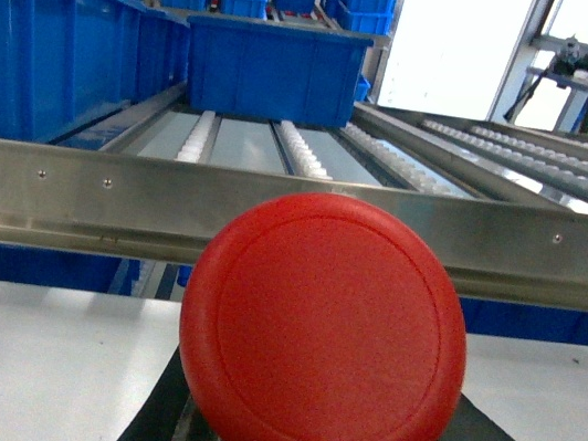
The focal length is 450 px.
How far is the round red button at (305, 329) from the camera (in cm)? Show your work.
Actual span ≈ 4.1 cm
Endpoints: (179, 329), (464, 329)
Span in pixels = 464 − 179 = 285 px
Depth = focal length × actual span / span in pixels = 450 × 4.1 / 285 = 6.5 cm
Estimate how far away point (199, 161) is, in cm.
53.5
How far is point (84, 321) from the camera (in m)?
0.449
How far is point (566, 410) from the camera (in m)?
0.440
